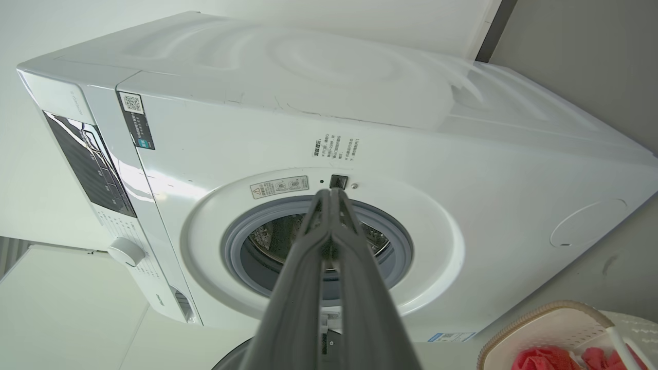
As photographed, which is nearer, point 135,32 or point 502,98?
point 135,32

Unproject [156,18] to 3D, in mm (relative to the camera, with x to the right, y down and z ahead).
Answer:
(-475, -453, 680)

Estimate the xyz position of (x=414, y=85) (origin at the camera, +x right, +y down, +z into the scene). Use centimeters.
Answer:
(13.9, -15.5, 40.4)

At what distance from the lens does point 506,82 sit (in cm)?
55.0

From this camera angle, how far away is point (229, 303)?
0.546 metres

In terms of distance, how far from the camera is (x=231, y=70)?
319 mm

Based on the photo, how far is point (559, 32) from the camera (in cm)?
54.1

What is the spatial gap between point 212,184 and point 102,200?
0.186m

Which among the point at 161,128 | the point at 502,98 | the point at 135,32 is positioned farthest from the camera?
the point at 502,98

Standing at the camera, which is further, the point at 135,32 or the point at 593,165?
the point at 135,32

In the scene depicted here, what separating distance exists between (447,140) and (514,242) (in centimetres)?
24.9

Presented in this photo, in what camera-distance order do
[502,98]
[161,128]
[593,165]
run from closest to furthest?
[161,128] → [593,165] → [502,98]

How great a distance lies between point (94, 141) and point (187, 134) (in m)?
0.121

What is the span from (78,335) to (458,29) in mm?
1831

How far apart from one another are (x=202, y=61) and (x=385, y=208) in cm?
32.0

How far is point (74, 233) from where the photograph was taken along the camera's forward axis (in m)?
1.213

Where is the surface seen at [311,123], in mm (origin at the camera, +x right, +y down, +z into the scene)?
(-16, -61, 263)

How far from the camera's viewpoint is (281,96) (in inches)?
11.01

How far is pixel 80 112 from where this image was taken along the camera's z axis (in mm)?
262

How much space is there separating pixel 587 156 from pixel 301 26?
2.313 ft

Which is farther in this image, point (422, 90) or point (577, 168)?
point (422, 90)

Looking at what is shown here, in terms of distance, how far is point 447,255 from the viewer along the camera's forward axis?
0.445 metres

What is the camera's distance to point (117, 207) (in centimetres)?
36.0
